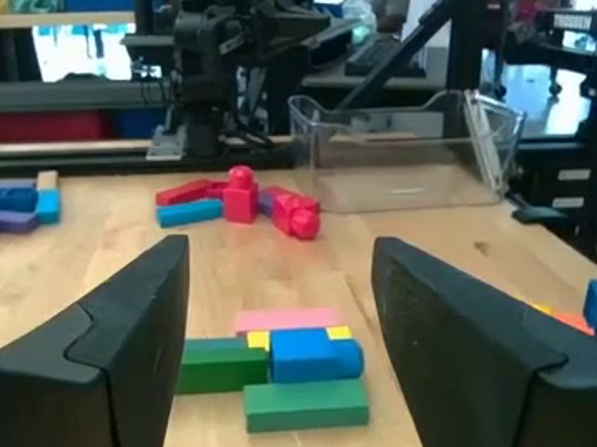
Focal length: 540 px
Q1. How far in front of the tool tip does the yellow brick at 255,336 sit along the gripper's pointing direction, ignoring sideways offset? Give it in millimeters. Answer in JSON.
A1. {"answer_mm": 222}

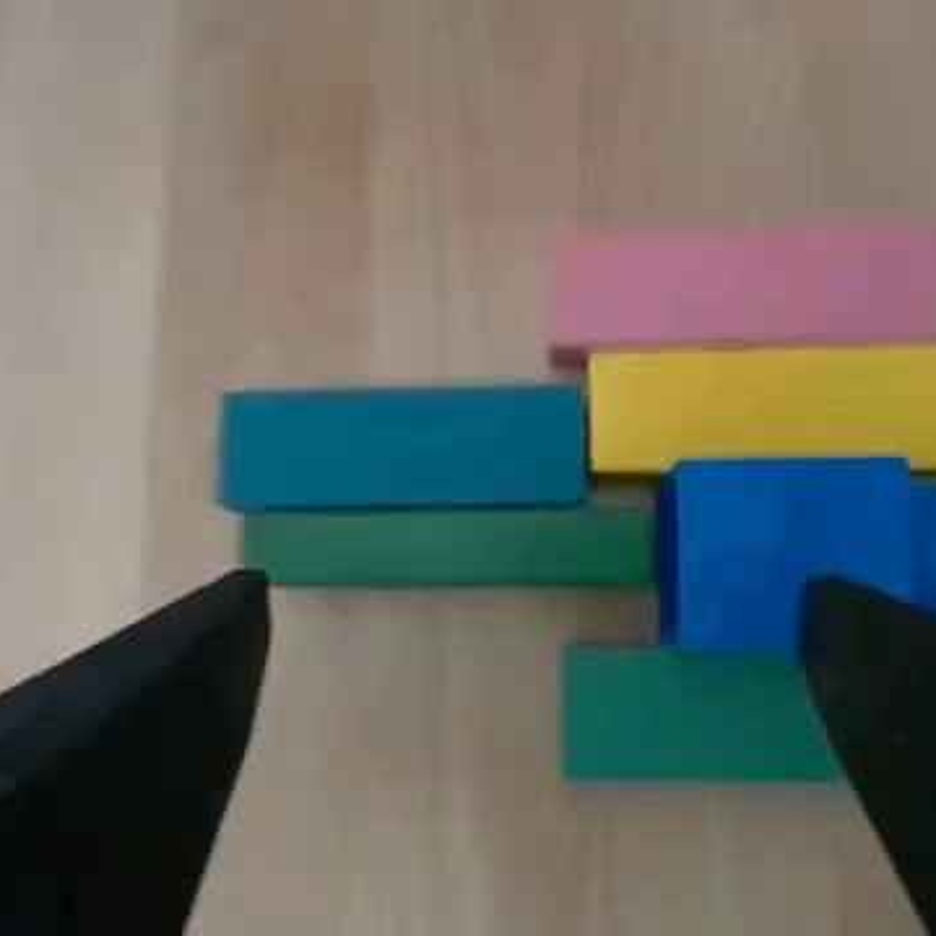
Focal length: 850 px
Q2. How far in front of the tool tip does the blue block at 404,445 sit along the gripper's pointing direction, ignoring sideways offset? Give it in millimeters. Answer in JSON.
A2. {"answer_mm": 56}

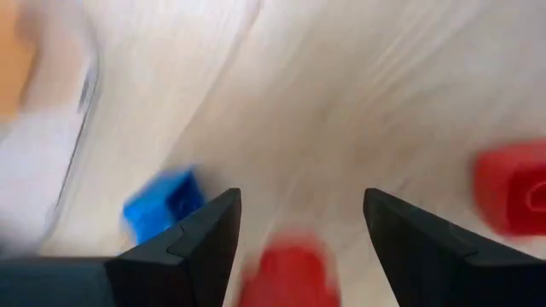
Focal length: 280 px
Q3. How far in front of the tool tip does the small red plastic cube block at 510,165 sit along the gripper's pointing direction, ignoring sideways offset? Give it in millimeters. Answer in JSON.
A3. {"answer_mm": 12}

